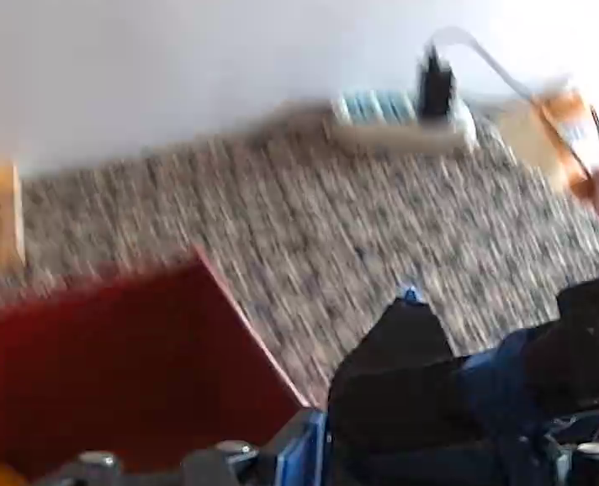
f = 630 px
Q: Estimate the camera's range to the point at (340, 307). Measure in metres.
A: 0.489 metres
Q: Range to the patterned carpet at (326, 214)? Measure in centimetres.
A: 60.4 centimetres
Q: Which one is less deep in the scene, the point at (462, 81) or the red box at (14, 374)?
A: The red box at (14, 374)
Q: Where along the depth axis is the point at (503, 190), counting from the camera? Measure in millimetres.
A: 657 millimetres
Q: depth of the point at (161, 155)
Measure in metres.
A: 0.707 metres
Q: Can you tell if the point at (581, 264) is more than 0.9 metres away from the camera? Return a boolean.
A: False
